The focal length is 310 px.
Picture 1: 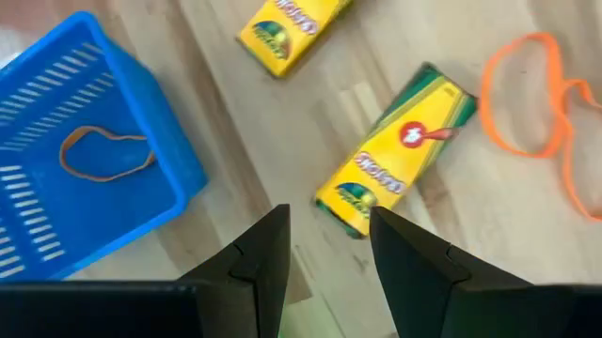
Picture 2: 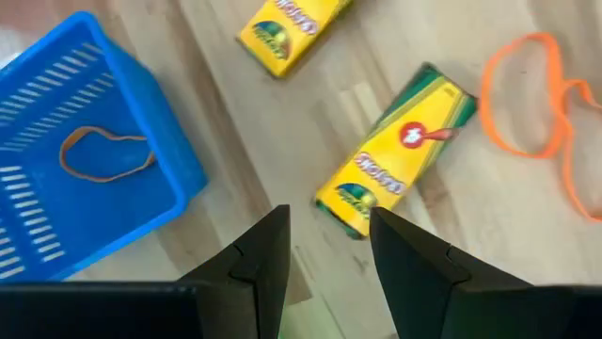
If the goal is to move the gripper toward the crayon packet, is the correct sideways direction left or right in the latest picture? right
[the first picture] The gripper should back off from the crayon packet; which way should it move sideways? left
